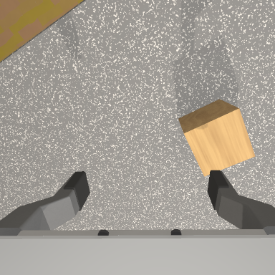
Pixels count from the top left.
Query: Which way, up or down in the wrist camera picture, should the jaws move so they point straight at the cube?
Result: Up.
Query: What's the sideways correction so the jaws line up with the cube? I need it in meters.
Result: 0.064 metres to the right.
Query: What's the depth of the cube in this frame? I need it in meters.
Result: Approx. 0.159 metres.
